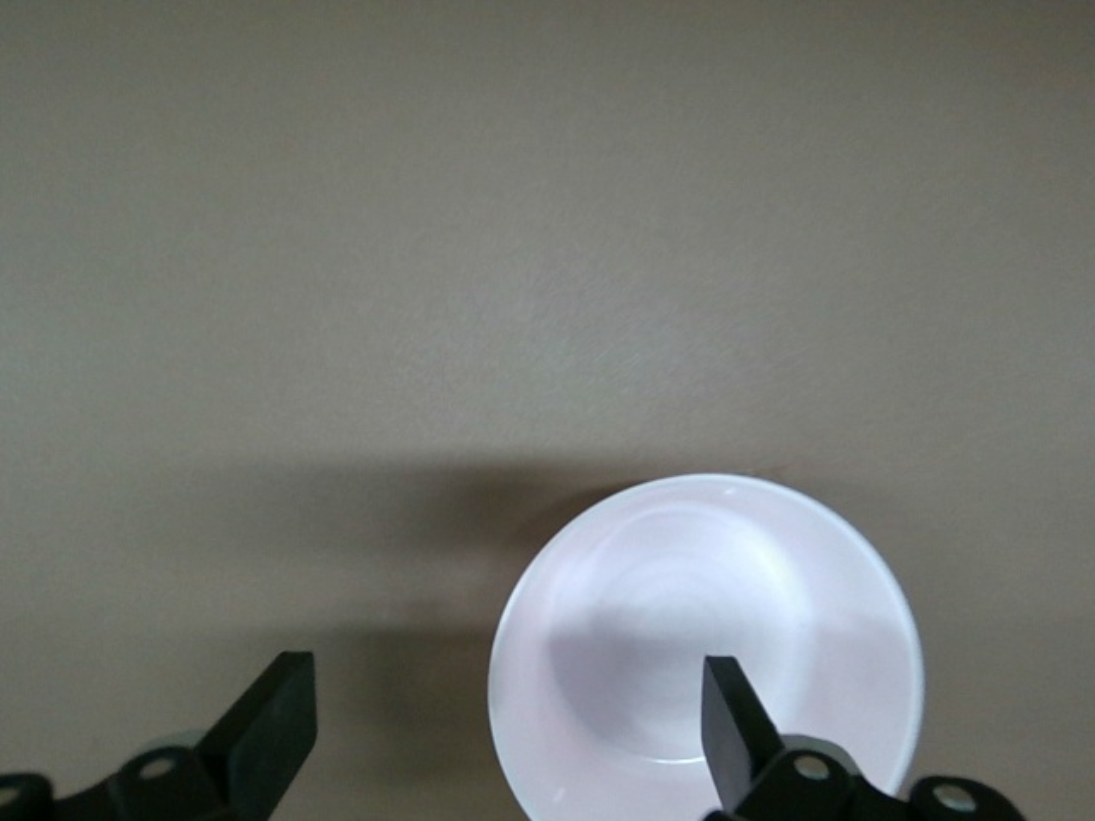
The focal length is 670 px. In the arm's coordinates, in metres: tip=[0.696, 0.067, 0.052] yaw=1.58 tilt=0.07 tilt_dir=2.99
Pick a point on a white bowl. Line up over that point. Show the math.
White bowl: pixel (686, 568)
Where the gripper would land: (521, 596)
Gap right in the picture ≈ 0.058 m
Gap up in the picture ≈ 0.006 m
Picture right, in the arm's axes = (cos(yaw), sin(yaw)) = (cos(1.58), sin(1.58)) = (-0.009, 1.000)
Picture up, in the arm's axes = (-sin(yaw), cos(yaw)) = (-1.000, -0.009)
Move = gap right · picture right + gap up · picture up = 0.058 · (-0.009, 1.000) + 0.006 · (-1.000, -0.009) = (-0.007, 0.058) m
New position = tip + move = (0.696, 0.067) + (-0.007, 0.058) = (0.689, 0.125) m
Length of the move = √((-0.007)² + 0.058²) = 0.058 m
Already lined up (within 0.02 m)? 0.058 ≥ 0.02, so no
